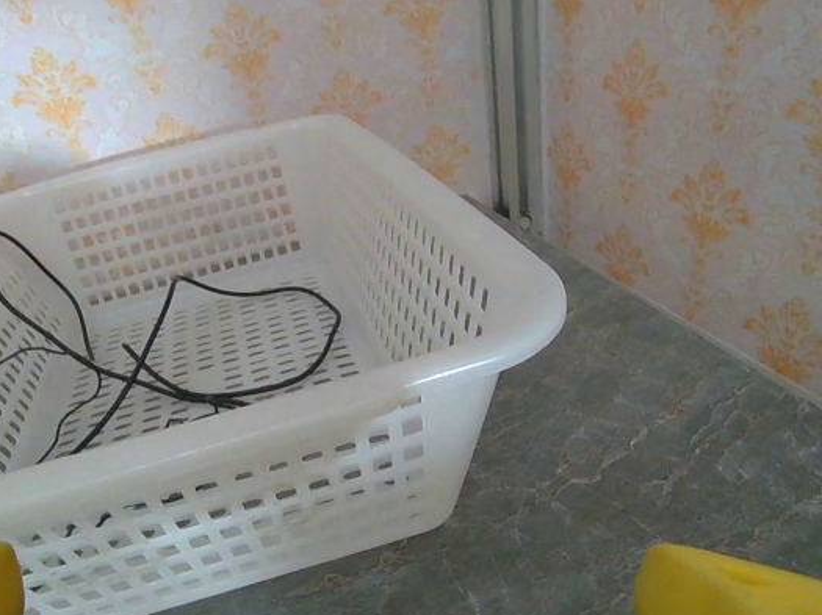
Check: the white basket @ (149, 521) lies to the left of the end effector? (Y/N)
Y

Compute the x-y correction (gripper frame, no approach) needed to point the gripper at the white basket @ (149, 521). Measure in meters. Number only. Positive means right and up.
(-0.051, -0.049)

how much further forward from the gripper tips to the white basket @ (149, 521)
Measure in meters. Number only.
0.065

